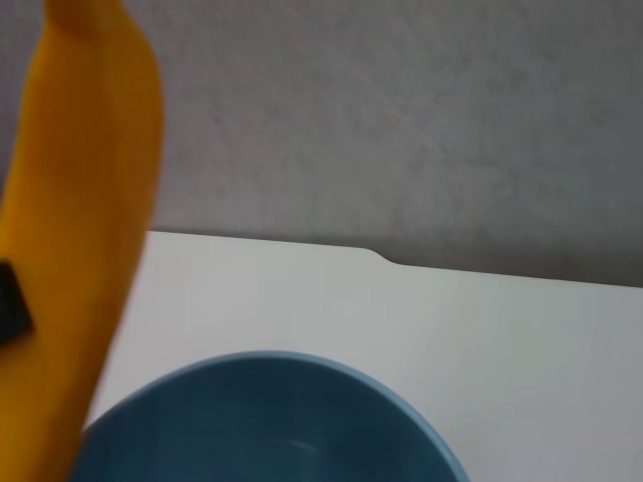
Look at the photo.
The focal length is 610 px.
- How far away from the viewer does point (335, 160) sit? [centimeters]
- 63.0 centimeters
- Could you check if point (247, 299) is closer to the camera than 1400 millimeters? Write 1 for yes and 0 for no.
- 1
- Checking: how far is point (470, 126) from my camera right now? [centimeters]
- 53.8 centimeters
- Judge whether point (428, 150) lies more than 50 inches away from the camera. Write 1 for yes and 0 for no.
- 0
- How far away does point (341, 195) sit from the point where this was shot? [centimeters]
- 65.4 centimeters
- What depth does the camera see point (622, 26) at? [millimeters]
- 440 millimeters
